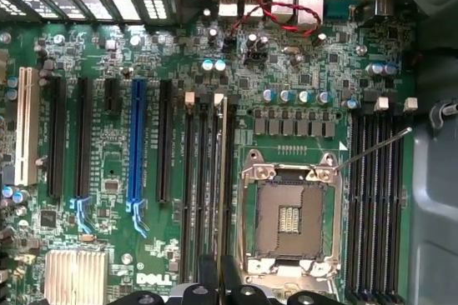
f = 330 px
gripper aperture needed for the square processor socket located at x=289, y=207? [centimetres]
About 4.8 cm
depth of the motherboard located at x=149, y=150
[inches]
About 9.9 in
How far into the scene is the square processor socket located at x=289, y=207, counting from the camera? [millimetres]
About 247 mm
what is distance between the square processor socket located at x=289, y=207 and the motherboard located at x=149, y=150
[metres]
About 0.114 m
